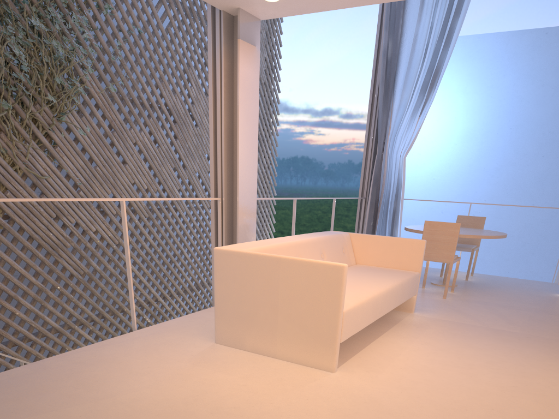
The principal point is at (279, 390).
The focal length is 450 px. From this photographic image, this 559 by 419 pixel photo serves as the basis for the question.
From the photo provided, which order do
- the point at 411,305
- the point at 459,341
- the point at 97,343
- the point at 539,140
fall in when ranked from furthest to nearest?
the point at 539,140, the point at 411,305, the point at 459,341, the point at 97,343

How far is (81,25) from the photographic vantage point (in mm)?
2844

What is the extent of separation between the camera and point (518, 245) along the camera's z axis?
8.44m

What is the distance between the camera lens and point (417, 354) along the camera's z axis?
1.69m

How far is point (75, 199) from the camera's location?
4.73ft

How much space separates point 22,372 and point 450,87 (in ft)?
31.2

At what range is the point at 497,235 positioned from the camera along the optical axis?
260cm

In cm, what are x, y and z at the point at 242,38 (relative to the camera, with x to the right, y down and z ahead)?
(-15, -139, 178)

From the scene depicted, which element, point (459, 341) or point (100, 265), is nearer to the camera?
point (459, 341)

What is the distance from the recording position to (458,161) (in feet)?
27.8

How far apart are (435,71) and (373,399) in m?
2.86

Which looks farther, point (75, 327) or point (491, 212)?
point (491, 212)

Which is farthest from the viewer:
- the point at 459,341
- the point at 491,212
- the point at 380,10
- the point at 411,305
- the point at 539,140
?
the point at 491,212

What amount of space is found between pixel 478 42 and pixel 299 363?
918 centimetres

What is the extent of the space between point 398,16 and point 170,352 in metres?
2.93

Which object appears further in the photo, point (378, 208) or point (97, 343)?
point (378, 208)

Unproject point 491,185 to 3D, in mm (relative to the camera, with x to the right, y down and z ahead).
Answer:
(3935, -3802, 8333)

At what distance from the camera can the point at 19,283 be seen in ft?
9.24

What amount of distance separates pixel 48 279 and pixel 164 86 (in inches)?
74.7

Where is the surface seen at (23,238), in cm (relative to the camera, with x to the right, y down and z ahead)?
(-158, -94, 278)

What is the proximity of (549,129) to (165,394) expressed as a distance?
9186mm

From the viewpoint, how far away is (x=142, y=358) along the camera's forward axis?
1525mm

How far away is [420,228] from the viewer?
280 cm
